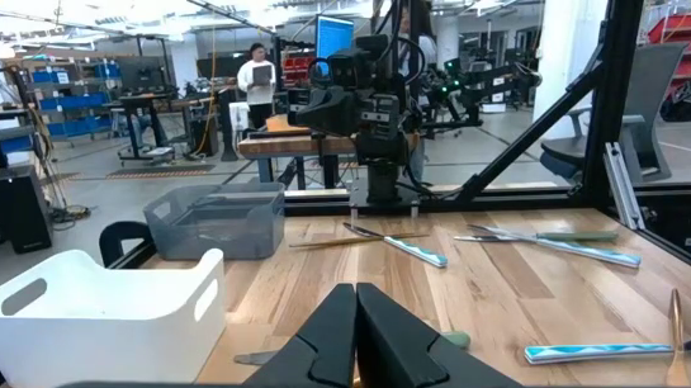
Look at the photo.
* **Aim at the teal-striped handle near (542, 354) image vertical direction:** down
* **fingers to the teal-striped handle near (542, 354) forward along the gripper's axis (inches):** 7.5
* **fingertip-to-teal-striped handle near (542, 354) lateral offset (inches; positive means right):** 6.8
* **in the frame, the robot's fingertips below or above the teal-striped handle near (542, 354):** above
